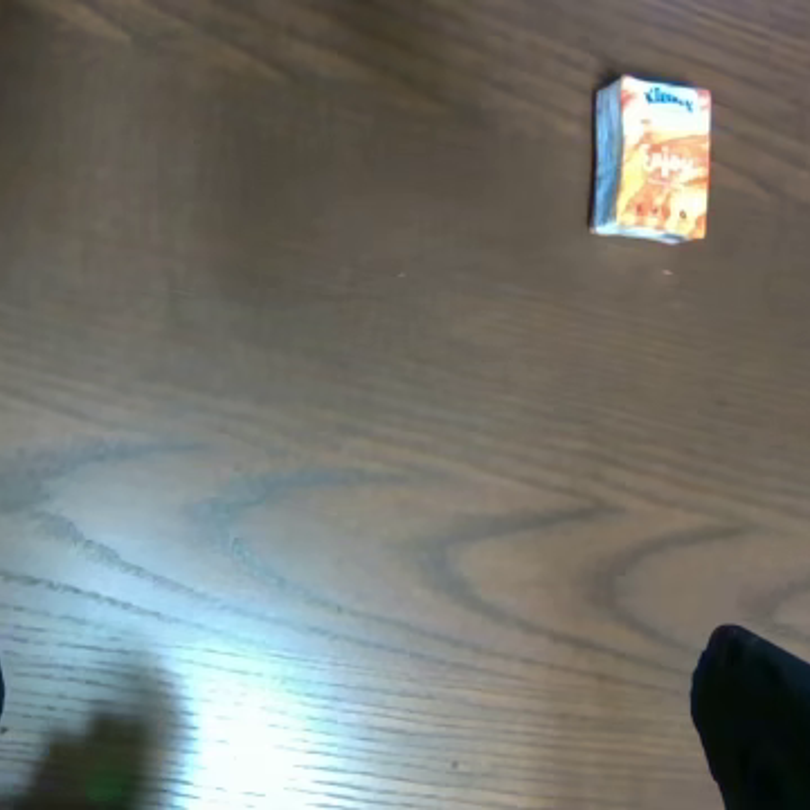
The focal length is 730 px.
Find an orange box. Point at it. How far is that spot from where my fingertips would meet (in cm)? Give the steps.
Where the fingertips would meet: pixel (334, 665), depth ~ 9.5 cm
Orange box: pixel (653, 156), depth ~ 35.5 cm
Ahead = object depth - fingertip depth = 35.5 - 9.5 = 26.0 cm
Right of the fingertips ~ 15.3 cm
Down from the fingertips ~ -15.6 cm
Total distance = sqrt(ahead**2 + right**2 + down**2) = sqrt(26.0**2 + 15.3**2 + (-15.6)**2) = 34.0 cm
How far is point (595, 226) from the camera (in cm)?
37.8
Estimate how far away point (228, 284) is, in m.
0.353
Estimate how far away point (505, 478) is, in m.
0.378
